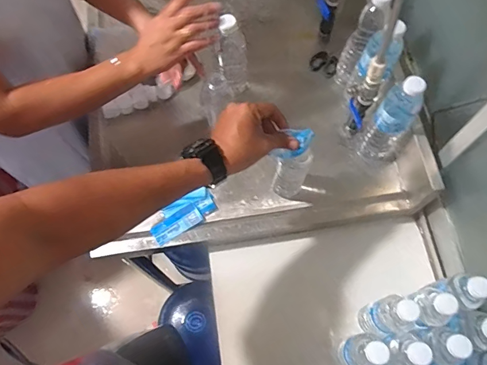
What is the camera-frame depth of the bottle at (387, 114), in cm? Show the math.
Edge pixels: (420, 76), (365, 160)
Physical size parallel to the image plane ≈ 18.0 cm
Apparent size = √((420 - 365)² + (160 - 76)²) = 100 px
Focal length ≈ 400 px
Depth = focal length · physical size / apparent size = 400 · 18.0 / 100 = 72.0 cm
